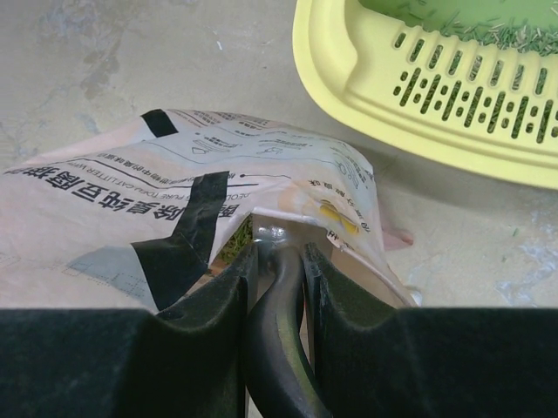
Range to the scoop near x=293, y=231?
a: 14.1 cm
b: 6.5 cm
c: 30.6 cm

a

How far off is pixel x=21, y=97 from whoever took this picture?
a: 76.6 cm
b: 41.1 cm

b

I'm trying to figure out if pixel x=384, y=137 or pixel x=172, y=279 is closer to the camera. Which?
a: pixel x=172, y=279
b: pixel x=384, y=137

a

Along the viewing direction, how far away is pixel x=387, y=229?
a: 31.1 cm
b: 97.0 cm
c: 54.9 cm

a

